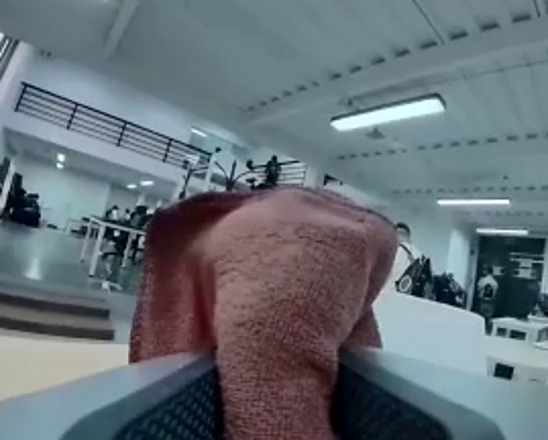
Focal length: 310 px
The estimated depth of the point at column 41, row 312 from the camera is 2446 millimetres.
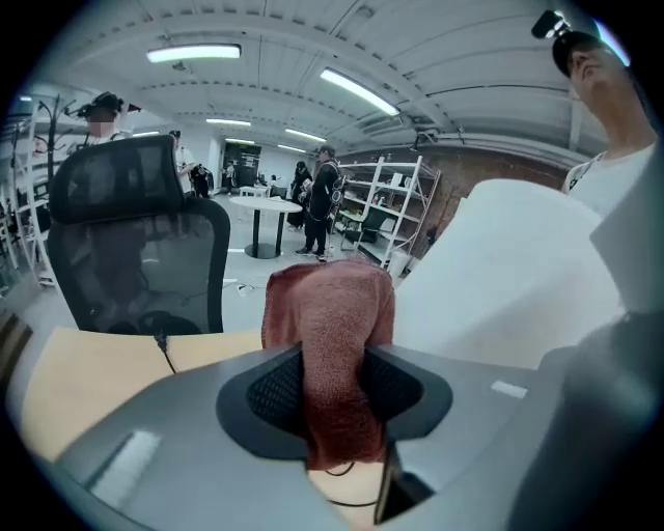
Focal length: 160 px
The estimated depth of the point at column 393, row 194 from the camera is 3284 millimetres.
